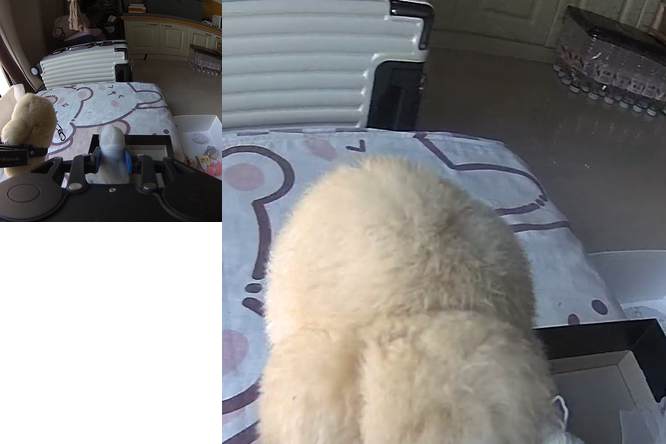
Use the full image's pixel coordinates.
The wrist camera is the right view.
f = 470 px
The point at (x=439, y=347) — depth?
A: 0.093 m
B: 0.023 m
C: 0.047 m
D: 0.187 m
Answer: A
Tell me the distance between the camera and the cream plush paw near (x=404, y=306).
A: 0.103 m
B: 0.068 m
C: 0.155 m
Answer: A
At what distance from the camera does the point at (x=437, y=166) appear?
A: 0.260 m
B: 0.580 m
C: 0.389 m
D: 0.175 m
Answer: B
